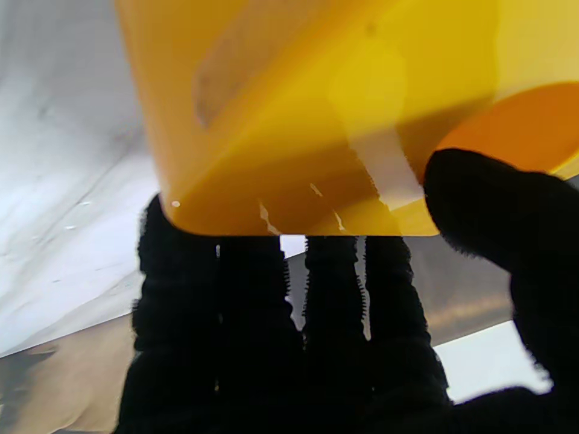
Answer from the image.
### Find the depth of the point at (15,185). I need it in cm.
The camera is 16.0cm from the point at (15,185).

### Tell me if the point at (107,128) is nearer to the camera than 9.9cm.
no

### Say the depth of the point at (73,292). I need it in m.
Its depth is about 0.332m.

